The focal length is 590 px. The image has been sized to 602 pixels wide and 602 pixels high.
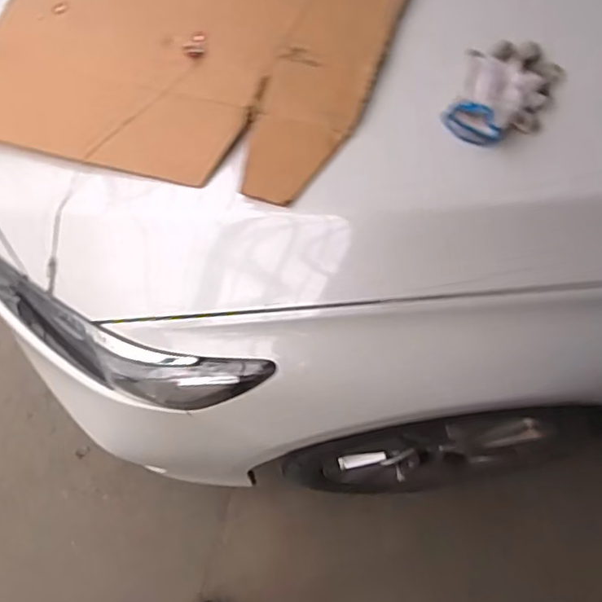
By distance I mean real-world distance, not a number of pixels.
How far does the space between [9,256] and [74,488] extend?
0.769 meters

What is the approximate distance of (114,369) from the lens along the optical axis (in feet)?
2.835

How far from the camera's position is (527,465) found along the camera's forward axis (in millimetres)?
1435

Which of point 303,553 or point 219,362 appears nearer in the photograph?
point 219,362

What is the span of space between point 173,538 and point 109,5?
1105mm

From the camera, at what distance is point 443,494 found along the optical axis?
1.491 metres

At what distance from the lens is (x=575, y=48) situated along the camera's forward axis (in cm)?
95.5

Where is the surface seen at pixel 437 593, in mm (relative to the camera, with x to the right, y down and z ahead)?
(322, 692, 1382)

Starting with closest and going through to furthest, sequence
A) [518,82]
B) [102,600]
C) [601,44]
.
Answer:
[518,82] < [601,44] < [102,600]

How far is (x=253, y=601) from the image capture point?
132.7 cm

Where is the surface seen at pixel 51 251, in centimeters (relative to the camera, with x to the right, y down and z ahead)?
(-35.6, -7.1, 84.3)

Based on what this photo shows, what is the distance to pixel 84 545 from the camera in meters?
1.384

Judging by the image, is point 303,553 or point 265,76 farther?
point 303,553

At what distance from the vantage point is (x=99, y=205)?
2.735 feet

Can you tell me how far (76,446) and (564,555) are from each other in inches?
47.87

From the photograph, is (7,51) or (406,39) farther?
(406,39)

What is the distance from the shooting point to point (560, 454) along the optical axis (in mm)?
1397

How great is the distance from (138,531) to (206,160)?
967 millimetres

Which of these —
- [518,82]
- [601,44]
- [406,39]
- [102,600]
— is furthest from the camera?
[102,600]

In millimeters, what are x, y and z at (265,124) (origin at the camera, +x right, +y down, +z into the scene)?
(-49, -243, 807)

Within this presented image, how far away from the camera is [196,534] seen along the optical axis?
1.362 m

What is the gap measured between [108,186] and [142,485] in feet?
2.791

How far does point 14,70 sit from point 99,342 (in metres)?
0.459
